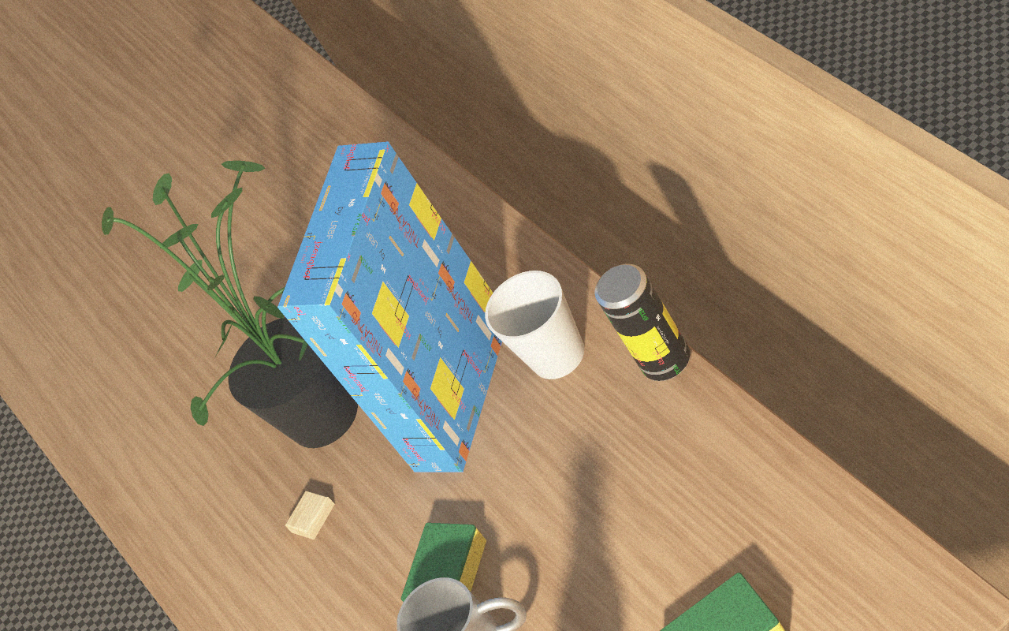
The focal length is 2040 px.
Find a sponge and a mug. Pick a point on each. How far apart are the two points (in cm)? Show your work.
Sponge: pixel (446, 555), depth ~ 198.3 cm
Mug: pixel (453, 609), depth ~ 194.8 cm
Gap in the image plane ~ 4.8 cm
Depth gap = 198.3 - 194.8 = 3.5 cm
Straight-line distance = sqrt(gap in the image plane**2 + depth gap**2) = sqrt(4.8**2 + 3.5**2) = 5.9 cm
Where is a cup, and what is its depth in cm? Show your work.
Location: (536, 323)
Edge pixels: (502, 283), (580, 361)
Size in pixels = sqrt((580 - 502)**2 + (361 - 283)**2) = 110 px
Actual size ~ 11.3 cm
Depth = focal length * actual size / size in pixels = 2040 * 11.3 / 110 = 209.6 cm
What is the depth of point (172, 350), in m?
2.365
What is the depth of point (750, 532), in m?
1.893
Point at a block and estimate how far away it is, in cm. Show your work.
Location: (310, 514)
Edge pixels: (298, 534), (321, 495)
Size in pixels = sqrt((321 - 298)**2 + (534 - 495)**2) = 45 px
Actual size ~ 4.6 cm
Depth = focal length * actual size / size in pixels = 2040 * 4.6 / 45 = 208.5 cm
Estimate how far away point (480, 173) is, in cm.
309.8
